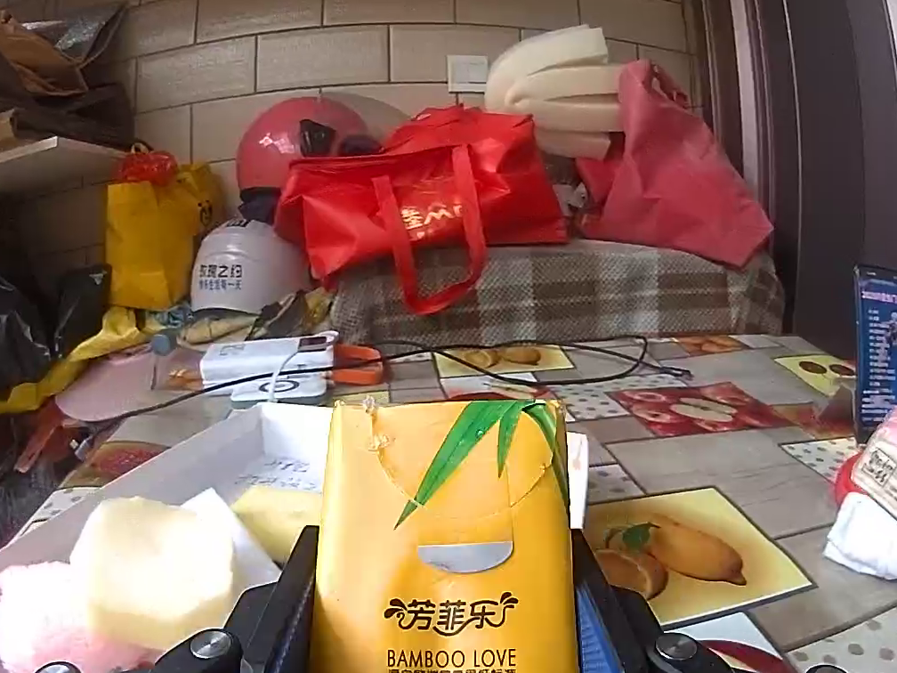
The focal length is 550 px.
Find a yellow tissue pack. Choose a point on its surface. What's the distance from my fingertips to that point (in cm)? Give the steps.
Where the fingertips would meet: pixel (438, 555), depth ≈ 13.1 cm
Yellow tissue pack: pixel (448, 578), depth ≈ 9.3 cm
Ahead = object depth − fingertip depth = 9.3 − 13.1 = -3.8 cm
Right of the fingertips ≈ 0.2 cm
Down from the fingertips ≈ -0.6 cm
Total distance = √(ahead² + right² + down²) = √((-3.8)² + 0.2² + (-0.6)²) = 3.9 cm
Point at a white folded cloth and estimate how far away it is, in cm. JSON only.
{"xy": [870, 542], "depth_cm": 22.4}
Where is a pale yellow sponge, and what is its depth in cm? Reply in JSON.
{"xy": [154, 569], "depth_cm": 17.8}
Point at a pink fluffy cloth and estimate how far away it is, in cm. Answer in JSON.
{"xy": [38, 627], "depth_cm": 15.7}
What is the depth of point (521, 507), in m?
0.099
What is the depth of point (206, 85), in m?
0.911
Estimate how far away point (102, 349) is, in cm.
76.9
